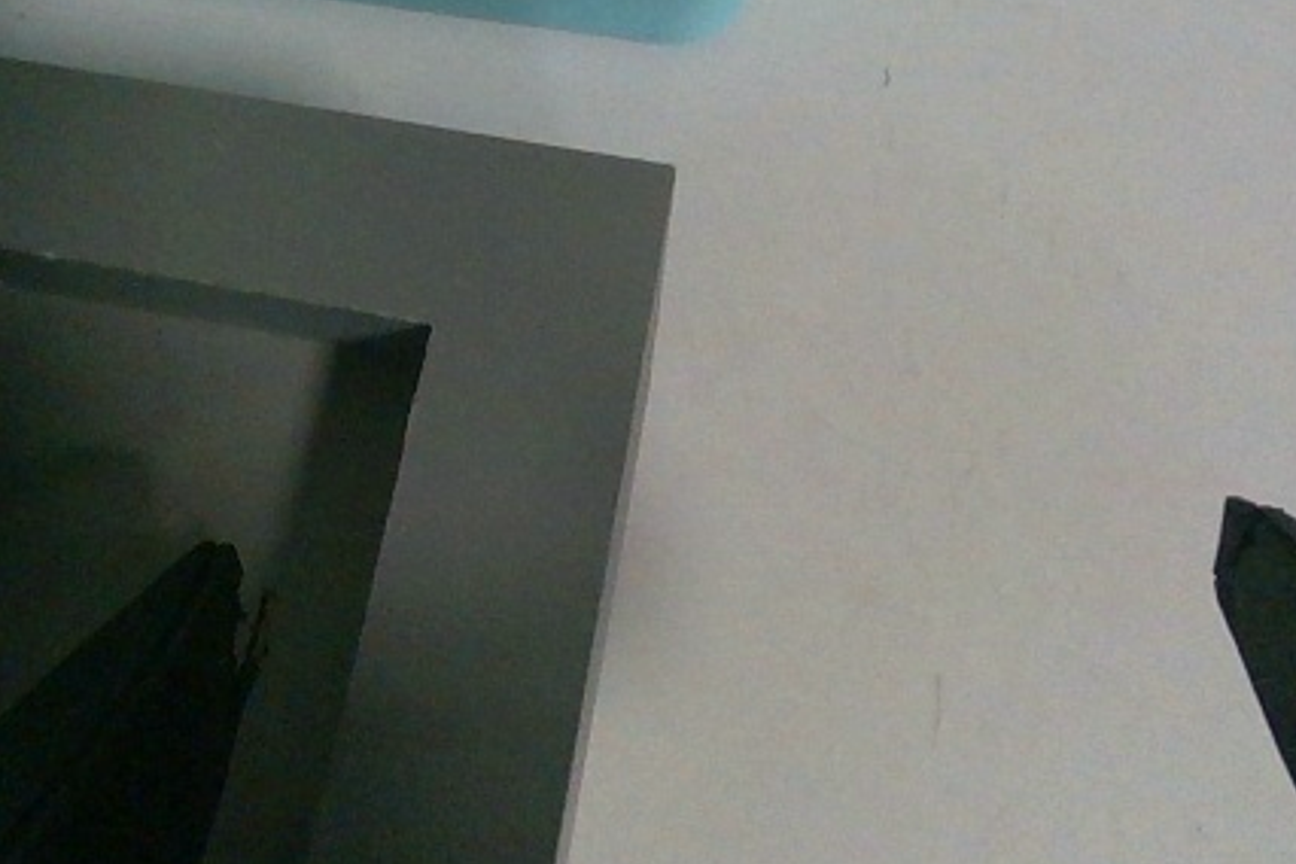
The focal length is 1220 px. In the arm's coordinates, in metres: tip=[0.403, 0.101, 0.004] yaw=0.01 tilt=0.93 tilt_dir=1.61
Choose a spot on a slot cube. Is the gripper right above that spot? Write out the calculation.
Slot cube: pixel (491, 327)
Spot straight below the gripper: (644, 674)
Error right in the image ≈ -0.017 m
Error up in the image ≈ 0.022 m
Image right, in the arm's axes = (cos(yaw), sin(yaw)) = (cos(0.01), sin(0.01)) = (1.000, 0.010)
Image up, in the arm's axes = (-sin(yaw), cos(yaw)) = (-0.010, 1.000)
Move = error right · image right + error up · image up = -0.017 · (1.000, 0.010) + 0.022 · (-0.010, 1.000) = (-0.017, 0.022) m
New position = tip + move = (0.403, 0.101) + (-0.017, 0.022) = (0.386, 0.123) m
Distance to move = √((-0.017)² + 0.022²) = 0.028 m
Lined up (within 0.02 m)? 0.028 ≥ 0.02, so no
